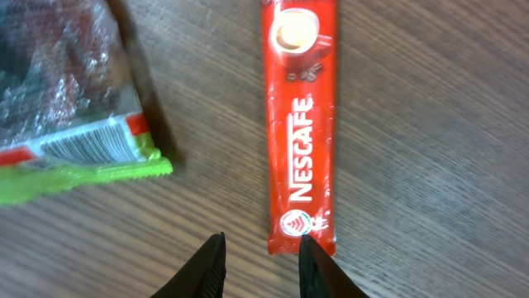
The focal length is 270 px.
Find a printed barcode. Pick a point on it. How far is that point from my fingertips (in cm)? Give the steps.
Where the fingertips would meet: at (261, 246), depth ≈ 9.5 cm
Printed barcode: at (97, 147), depth ≈ 10.8 cm
Forward = object depth - fingertip depth = 10.8 - 9.5 = 1.3 cm
Right of the fingertips ≈ -6.6 cm
Down from the fingertips ≈ -3.5 cm
Straight-line distance = sqrt(forward^2 + right^2 + down^2) = sqrt(1.3^2 + (-6.6)^2 + (-3.5)^2) = 7.6 cm
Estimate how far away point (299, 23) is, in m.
0.11
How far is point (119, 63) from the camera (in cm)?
10.9
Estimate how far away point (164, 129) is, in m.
0.13
